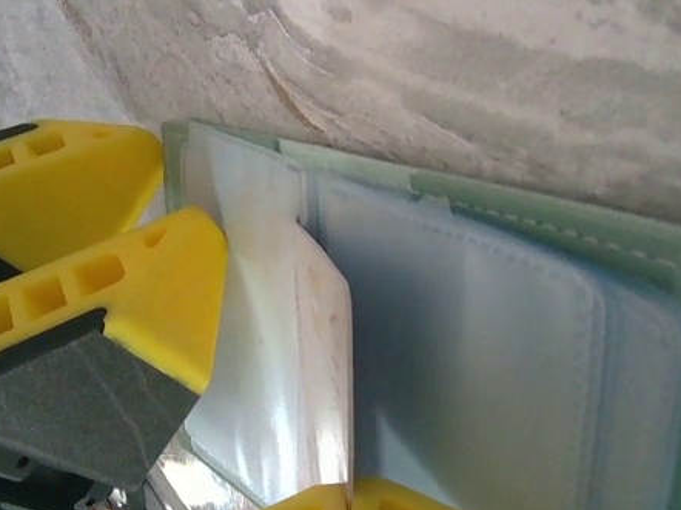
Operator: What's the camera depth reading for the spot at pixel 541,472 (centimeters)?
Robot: 7.9 cm.
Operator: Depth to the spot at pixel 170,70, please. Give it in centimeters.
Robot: 17.0 cm.
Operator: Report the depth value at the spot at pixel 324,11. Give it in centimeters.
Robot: 10.9 cm.
